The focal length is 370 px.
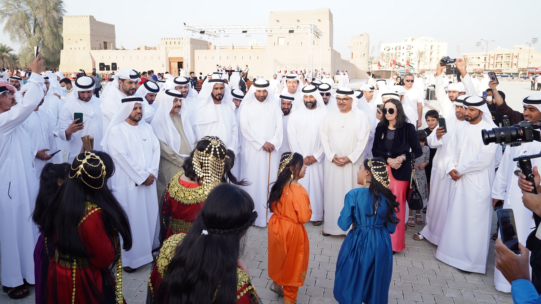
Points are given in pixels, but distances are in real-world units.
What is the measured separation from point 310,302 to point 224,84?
11.0 ft

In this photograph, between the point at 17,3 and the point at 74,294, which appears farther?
the point at 17,3

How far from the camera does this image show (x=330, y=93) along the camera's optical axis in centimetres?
629

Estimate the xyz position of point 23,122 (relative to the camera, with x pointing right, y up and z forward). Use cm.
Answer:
(-236, 28, 355)

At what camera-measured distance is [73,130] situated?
465 centimetres

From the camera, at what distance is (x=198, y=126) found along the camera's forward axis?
523 cm

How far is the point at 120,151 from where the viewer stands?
376 centimetres

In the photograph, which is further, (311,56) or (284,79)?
(311,56)

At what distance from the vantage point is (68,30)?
48594 mm

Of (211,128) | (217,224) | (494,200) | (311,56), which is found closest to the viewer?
(217,224)

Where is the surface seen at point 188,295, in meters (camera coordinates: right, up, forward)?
(-0.35, -0.61, 1.58)

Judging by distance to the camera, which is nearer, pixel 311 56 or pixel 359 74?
pixel 311 56

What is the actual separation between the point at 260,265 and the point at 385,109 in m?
2.26

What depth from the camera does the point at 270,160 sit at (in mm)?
5348

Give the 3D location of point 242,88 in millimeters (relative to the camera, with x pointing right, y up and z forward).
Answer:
(-1094, 2494, 14641)

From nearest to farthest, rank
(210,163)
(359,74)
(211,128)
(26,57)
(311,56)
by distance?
(210,163) < (211,128) < (311,56) < (26,57) < (359,74)

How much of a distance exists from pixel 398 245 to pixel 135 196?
9.72 ft

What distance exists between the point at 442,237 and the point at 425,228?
0.61 metres

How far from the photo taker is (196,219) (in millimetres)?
1674

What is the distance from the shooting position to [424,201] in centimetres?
616

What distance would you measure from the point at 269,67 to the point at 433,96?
2571cm

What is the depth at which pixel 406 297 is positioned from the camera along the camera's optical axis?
11.2ft

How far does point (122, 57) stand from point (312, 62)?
2407cm
